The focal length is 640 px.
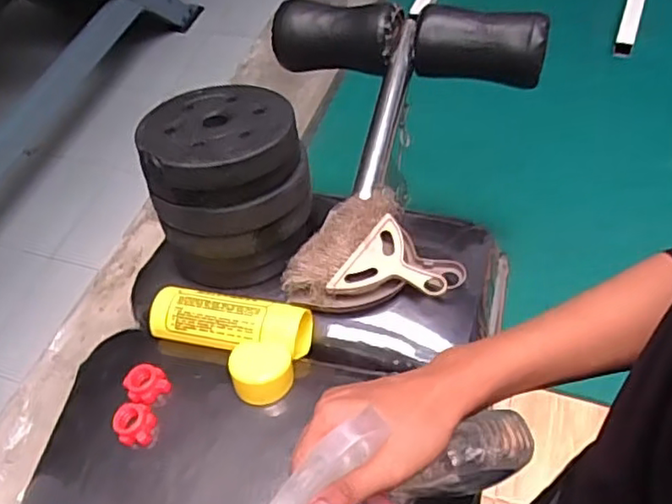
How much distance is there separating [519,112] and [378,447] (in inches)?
53.95

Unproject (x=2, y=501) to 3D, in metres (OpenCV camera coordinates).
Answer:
(-0.655, 0.489, 1.251)

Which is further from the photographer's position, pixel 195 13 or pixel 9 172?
pixel 195 13

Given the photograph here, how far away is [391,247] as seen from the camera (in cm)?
78.1

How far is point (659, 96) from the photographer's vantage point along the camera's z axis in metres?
1.77

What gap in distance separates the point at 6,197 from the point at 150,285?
1.61 m

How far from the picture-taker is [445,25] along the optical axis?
1.09 meters

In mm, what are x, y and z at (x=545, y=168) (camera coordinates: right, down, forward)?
(546, -217, 1661)

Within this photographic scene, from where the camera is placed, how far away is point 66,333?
1479 millimetres

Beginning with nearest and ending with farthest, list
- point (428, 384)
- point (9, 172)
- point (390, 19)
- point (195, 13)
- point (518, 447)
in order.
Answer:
1. point (428, 384)
2. point (518, 447)
3. point (390, 19)
4. point (9, 172)
5. point (195, 13)

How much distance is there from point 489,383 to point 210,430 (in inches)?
14.23

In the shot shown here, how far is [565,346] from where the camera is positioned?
15.36 inches

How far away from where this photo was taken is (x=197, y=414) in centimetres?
65.9

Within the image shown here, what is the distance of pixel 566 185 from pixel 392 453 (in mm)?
1484

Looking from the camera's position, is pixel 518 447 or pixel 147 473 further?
pixel 147 473

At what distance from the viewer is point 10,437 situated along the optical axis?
132.9 centimetres

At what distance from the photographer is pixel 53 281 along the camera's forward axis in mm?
1899

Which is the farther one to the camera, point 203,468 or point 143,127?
point 143,127

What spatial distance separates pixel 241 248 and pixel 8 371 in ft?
4.20

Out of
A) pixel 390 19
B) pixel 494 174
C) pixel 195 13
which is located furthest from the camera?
pixel 195 13

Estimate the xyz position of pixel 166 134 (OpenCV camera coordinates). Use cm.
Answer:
(-18.7, -12.9, 70.2)

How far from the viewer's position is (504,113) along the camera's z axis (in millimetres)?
1544

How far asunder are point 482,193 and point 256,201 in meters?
1.03
